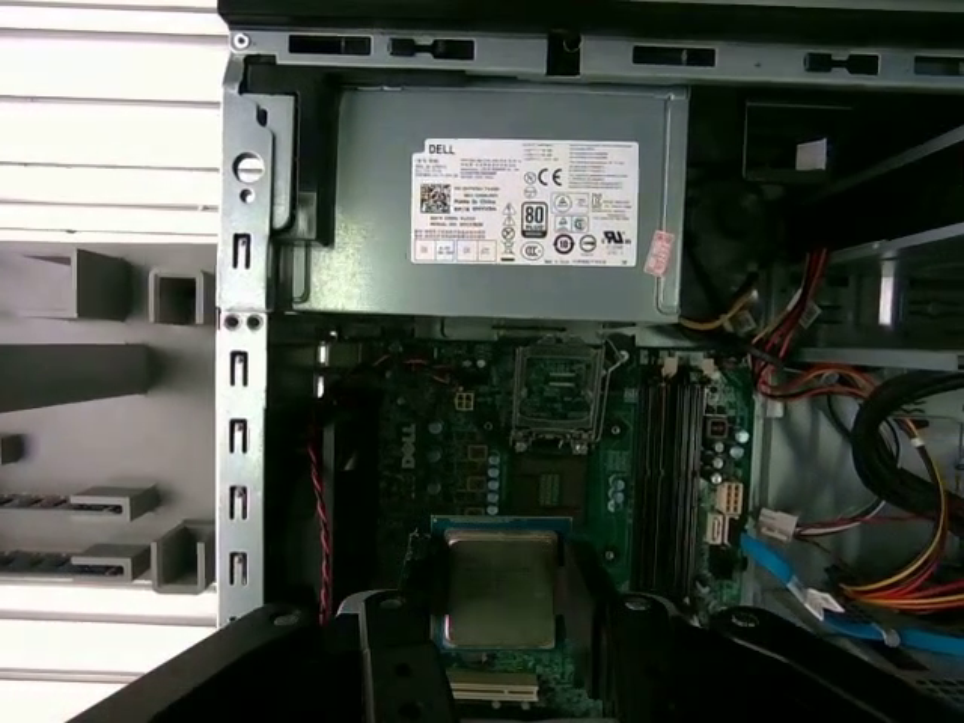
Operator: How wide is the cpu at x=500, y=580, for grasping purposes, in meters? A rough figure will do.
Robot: 0.03 meters.
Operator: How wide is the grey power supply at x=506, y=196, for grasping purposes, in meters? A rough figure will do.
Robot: 0.08 meters.
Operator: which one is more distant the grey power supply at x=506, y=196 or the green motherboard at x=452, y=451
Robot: The green motherboard.
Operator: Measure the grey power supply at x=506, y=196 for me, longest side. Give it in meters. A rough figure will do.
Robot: 0.12 meters.
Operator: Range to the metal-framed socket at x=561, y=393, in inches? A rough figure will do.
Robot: 14 inches.
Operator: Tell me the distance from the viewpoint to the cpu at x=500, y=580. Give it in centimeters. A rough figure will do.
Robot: 16 centimeters.
